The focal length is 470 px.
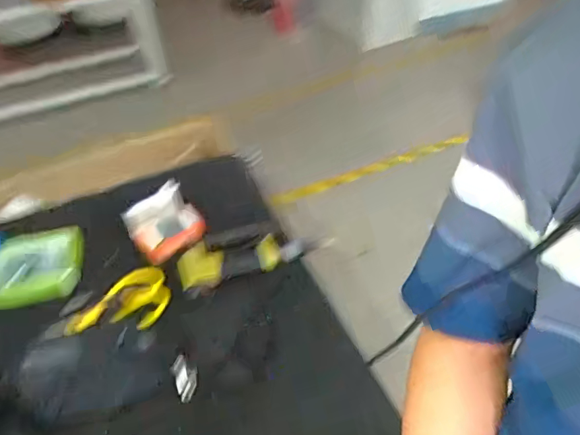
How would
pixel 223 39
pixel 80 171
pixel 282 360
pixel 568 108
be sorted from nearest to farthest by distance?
pixel 568 108 → pixel 282 360 → pixel 223 39 → pixel 80 171

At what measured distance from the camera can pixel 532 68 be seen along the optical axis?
253mm

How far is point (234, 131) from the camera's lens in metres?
1.590

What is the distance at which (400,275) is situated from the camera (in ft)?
2.813

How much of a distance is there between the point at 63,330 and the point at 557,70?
2.617 feet

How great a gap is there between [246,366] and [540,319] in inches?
21.49

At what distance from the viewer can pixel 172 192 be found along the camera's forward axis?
920 mm

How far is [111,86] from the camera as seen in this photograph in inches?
106.40

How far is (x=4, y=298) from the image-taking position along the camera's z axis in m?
0.822

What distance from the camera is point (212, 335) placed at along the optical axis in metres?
0.766

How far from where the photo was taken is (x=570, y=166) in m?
0.246

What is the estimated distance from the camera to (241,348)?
0.758 meters

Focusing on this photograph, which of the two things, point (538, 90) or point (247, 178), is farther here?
point (247, 178)

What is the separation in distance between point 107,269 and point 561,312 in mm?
788

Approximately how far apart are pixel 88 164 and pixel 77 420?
3.393 ft

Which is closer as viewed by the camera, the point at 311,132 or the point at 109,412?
the point at 109,412

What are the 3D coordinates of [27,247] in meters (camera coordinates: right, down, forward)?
(-0.486, 0.055, 0.865)

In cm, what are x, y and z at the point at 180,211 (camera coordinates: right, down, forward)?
(-21.9, -1.3, 92.9)

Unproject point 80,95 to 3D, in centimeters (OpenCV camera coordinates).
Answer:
(-115.6, -67.3, 256.6)

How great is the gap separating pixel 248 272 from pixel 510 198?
0.607 meters

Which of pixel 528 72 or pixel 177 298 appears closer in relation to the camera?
pixel 528 72

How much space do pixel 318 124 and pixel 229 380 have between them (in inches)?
41.96

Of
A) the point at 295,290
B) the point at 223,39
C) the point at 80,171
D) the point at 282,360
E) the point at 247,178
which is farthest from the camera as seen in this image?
the point at 80,171
